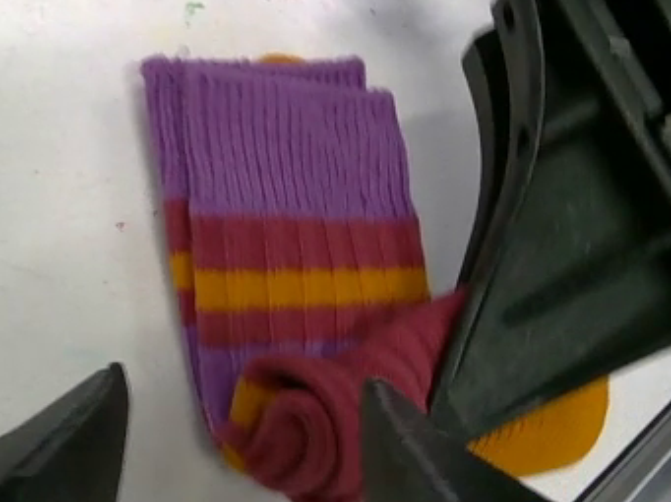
Measured left/right from the fingertips, the socks at [286, 217] sits 0.9 cm right.
Along the gripper's pointing direction, the socks at [286, 217] lies ahead of the fingertips by 7.5 cm.
